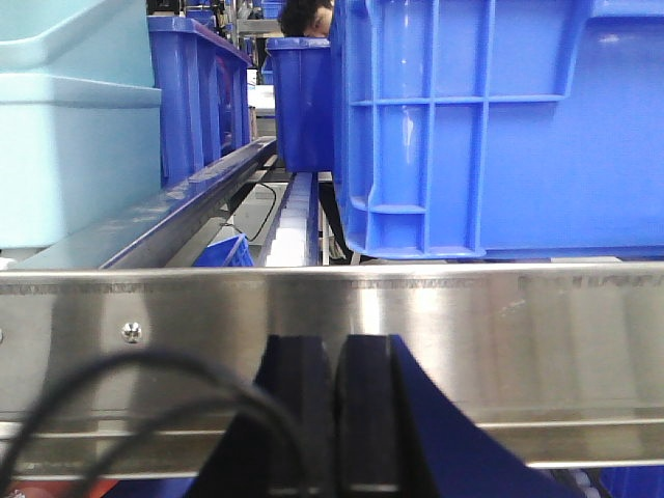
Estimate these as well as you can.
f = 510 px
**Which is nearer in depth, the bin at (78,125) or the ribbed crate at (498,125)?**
Pretty sure it's the ribbed crate.

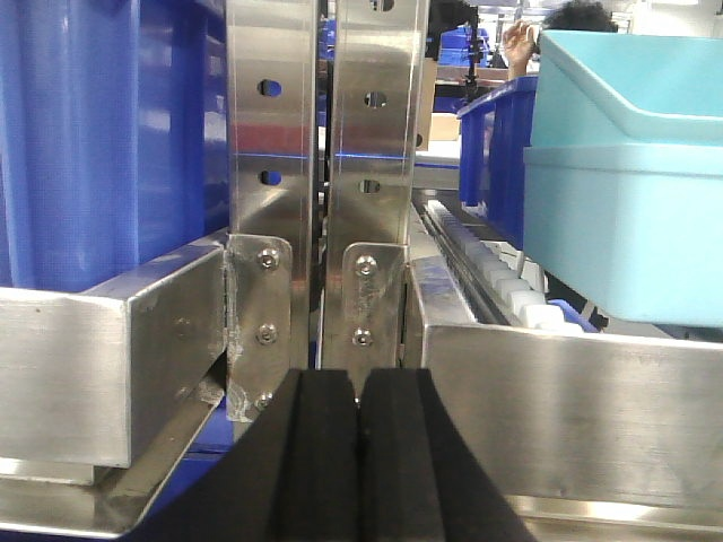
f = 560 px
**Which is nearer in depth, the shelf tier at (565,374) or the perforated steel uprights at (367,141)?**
Pretty sure it's the shelf tier.

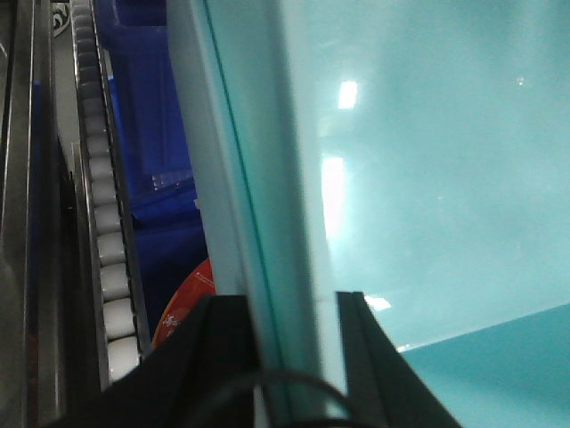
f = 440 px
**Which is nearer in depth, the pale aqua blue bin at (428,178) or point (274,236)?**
Pretty sure it's point (274,236).

